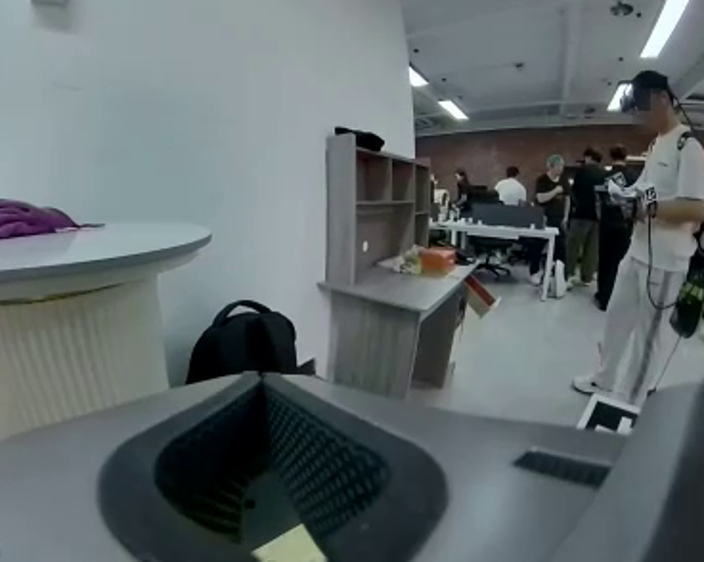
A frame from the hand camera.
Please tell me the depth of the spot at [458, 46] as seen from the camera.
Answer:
About 279cm.
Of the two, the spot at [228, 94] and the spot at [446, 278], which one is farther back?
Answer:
The spot at [446, 278], I'd say.
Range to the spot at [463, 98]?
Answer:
It's 444cm away.
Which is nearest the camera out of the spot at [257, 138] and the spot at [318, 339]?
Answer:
The spot at [257, 138].
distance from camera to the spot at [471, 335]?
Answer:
245cm.
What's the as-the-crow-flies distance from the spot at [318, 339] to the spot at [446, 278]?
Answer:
They're about 63cm apart.
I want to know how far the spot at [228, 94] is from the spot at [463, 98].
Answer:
I'd say 507cm.
